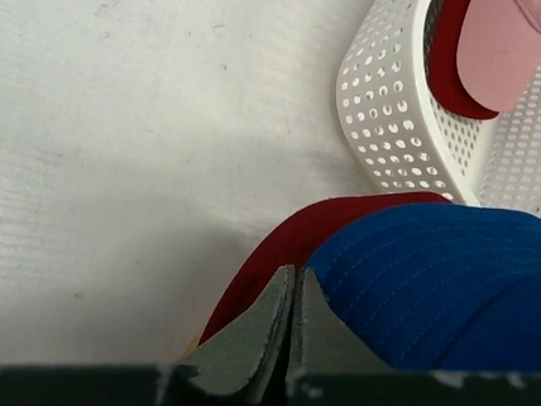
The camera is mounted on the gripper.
Prompt: What's the difference between how far the spot at pixel <453, 197> is and how far the spot at pixel <379, 218> is from the camera in centimeters? Number only.
Response: 13.3

Prompt: Is the spot at pixel <526, 132> or is the spot at pixel <94, 218> the farther one from the camera?
Response: spot at pixel <526, 132>

Prompt: Report the depth difference of the spot at pixel <196, 87> with respect to the spot at pixel <37, 139>. Answer in centimeters. Number only.
Response: 5.5

Prompt: depth of the spot at pixel <124, 141>
Answer in centimeters. Number only.
Response: 24.9

Prompt: Between the spot at pixel <94, 218> and the spot at pixel <37, 139>, how far is it in centimeters? Number only.
Response: 4.1

